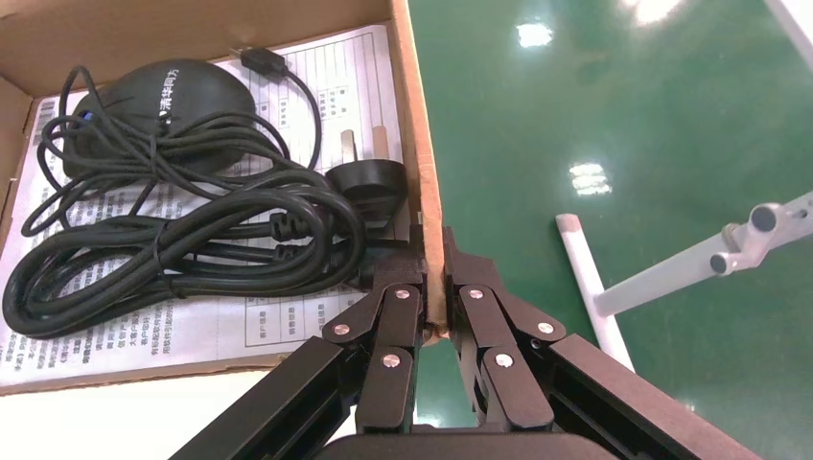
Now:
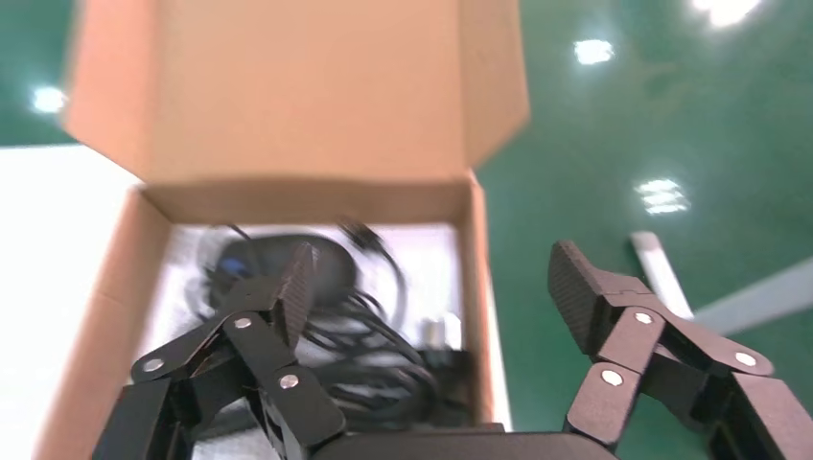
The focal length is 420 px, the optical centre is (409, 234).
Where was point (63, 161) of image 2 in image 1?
out of view
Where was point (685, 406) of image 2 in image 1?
on the gripper
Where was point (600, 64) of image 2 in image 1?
[538, 48]
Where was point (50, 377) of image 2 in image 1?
out of view
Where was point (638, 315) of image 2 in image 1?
on the gripper
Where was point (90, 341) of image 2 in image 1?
out of view
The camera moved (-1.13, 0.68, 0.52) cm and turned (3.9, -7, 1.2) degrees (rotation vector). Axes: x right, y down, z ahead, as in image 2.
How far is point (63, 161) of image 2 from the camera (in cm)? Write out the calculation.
Same point in image 1: out of view, so can't triangulate
Estimated depth ≈ 33.2 cm
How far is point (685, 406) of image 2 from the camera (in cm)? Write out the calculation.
Same point in image 1: it moves with the camera, so can't triangulate
Estimated depth ≈ 9.7 cm
